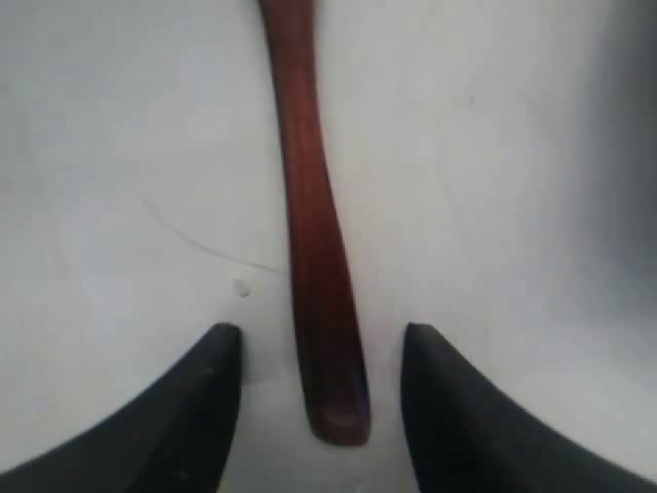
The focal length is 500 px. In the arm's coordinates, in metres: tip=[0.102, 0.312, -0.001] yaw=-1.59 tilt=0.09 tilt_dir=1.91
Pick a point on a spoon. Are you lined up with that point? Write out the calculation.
Spoon: pixel (313, 257)
Where the gripper would land: (324, 360)
Offset right in the image: about -0.004 m
Offset up in the image: about 0.028 m
Image right, in the arm's axes = (cos(yaw), sin(yaw)) = (cos(-1.59), sin(-1.59)) = (-0.019, -1.000)
Image up, in the arm's axes = (-sin(yaw), cos(yaw)) = (1.000, -0.019)
Move = offset right * image right + offset up * image up = -0.004 * (-0.019, -1.000) + 0.028 * (1.000, -0.019) = (0.028, 0.003) m
New position = tip + move = (0.102, 0.312) + (0.028, 0.003) = (0.130, 0.315) m
Length of the move = sqrt(0.028^2 + 0.003^2) = 0.028 m
Lined up (within 0.02 m)? 0.028 >= 0.02, so no
